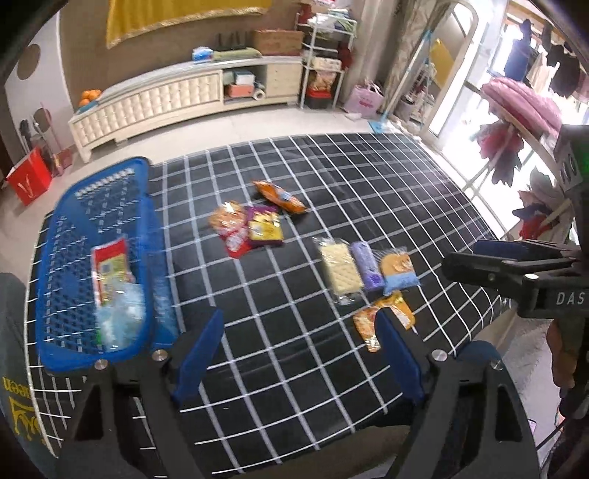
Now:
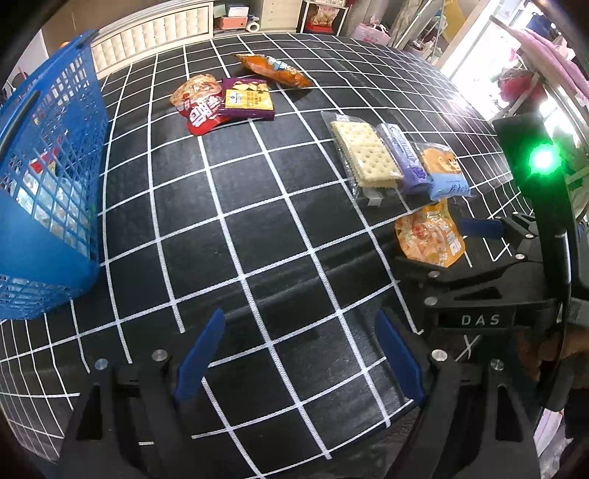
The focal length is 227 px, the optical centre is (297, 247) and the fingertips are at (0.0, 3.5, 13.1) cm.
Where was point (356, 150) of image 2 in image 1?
[334, 270]
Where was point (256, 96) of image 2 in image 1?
[270, 228]
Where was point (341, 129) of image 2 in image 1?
[325, 253]
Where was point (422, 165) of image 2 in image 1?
[380, 272]
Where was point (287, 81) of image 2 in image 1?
[290, 209]
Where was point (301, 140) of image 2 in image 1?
[300, 261]
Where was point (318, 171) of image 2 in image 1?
[310, 284]
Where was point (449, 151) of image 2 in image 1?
[404, 253]
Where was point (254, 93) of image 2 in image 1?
[269, 225]
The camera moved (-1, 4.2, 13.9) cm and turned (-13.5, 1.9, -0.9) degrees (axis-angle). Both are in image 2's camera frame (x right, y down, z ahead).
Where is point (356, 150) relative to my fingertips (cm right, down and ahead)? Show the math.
In image 1: (334, 270)
Lens distortion: too large to triangulate
Depth by eye ≈ 18.0 cm
Right of the camera ≈ 5.1 cm
Down from the camera ≈ -8.5 cm
Offset = (right, down, depth) - fingertips = (5.1, -8.5, 18.0) - (0.0, 3.5, 13.1) = (5.1, -12.0, 4.9) cm
Between the fingers? no
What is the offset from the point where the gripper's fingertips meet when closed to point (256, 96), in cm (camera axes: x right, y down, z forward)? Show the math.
In image 1: (270, 228)
Lens distortion: too large to triangulate
Depth by eye ≈ 19.1 cm
Right of the camera ≈ -4.3 cm
Down from the camera ≈ -15.4 cm
Offset = (right, down, depth) - fingertips = (-4.3, -15.4, 19.1) - (0.0, 3.5, 13.1) = (-4.3, -18.9, 6.0) cm
Between the fingers? no
